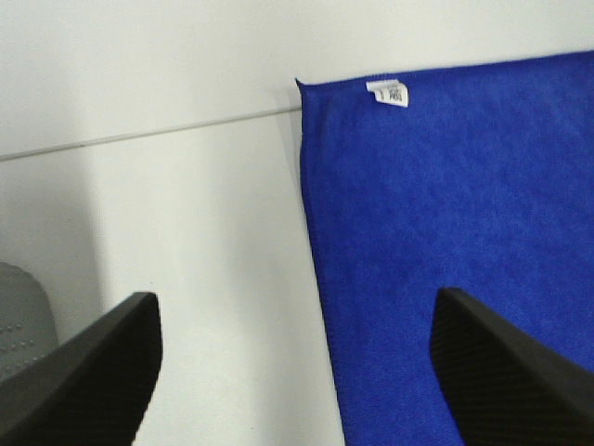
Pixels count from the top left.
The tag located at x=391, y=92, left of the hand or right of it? Right
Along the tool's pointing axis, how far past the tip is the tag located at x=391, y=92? 10.4 in
